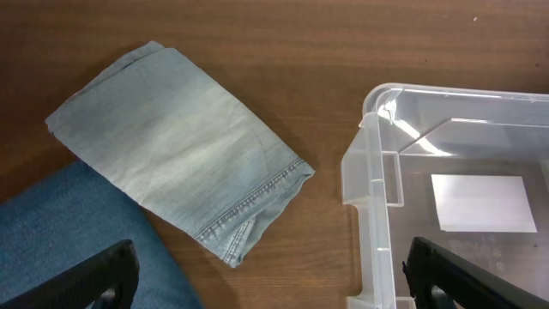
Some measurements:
Q: what length is the light garment at (153, 124)
Use cm.
A: 25.1 centimeters
Q: Not the length, the width: how wide is the light garment at (153, 124), in cm?
A: 16.7 centimeters
Q: How far is the light garment at (153, 124) located from the blue garment at (73, 215), in cm?
A: 11.7 centimeters
Q: What is the distance between the camera and the blue garment at (73, 215), in cm?
A: 26.8 centimeters
